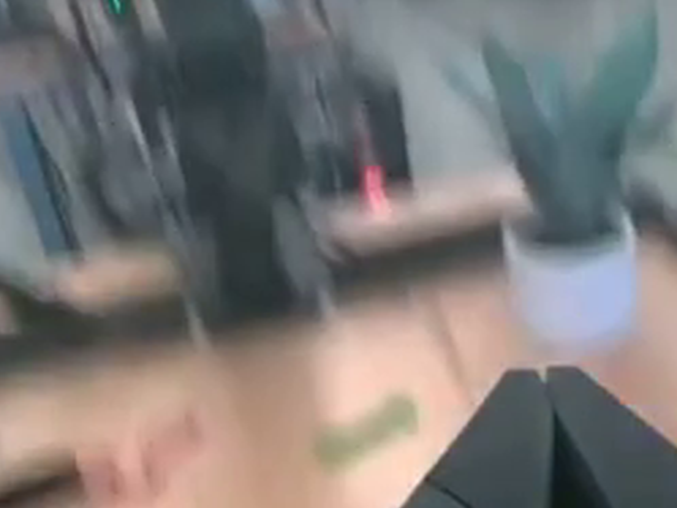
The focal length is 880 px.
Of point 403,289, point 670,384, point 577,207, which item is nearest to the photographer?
point 670,384

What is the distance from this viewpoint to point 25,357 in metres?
0.747

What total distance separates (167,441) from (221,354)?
0.109 meters

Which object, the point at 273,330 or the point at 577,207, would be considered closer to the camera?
the point at 577,207

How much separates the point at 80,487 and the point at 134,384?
0.116m

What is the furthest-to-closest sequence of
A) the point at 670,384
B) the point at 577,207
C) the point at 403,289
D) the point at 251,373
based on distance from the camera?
1. the point at 403,289
2. the point at 251,373
3. the point at 577,207
4. the point at 670,384

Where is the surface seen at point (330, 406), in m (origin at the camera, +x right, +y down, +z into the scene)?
(-0.004, 0.107, 0.624)

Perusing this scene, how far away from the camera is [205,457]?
0.596 m

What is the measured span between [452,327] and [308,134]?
201 mm

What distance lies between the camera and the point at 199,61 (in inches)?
22.05

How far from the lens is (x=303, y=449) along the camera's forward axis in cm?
58.4

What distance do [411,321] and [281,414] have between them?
5.61 inches

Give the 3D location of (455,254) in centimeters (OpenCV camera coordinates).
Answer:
(10.6, 0.0, 78.7)

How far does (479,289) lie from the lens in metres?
0.740

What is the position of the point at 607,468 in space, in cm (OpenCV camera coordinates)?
(2.5, 2.0, 7.8)

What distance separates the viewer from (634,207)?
0.794 metres

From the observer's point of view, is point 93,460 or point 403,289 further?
point 403,289

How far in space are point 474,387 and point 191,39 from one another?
29.8 cm

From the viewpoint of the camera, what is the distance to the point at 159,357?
2.376 feet

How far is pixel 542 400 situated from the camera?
0.325 feet

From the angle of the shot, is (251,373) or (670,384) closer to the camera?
(670,384)

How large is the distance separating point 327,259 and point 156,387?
186 mm

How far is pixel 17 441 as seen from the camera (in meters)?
0.649
